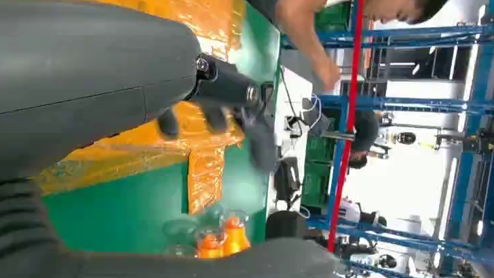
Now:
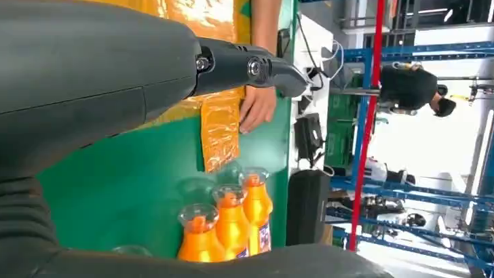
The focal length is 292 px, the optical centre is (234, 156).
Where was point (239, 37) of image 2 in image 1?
hidden
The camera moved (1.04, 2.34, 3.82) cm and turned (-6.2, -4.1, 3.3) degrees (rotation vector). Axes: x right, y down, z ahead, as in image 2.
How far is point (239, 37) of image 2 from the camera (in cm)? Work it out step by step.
Same point in image 1: hidden, so can't triangulate
Depth ≈ 57.3 cm
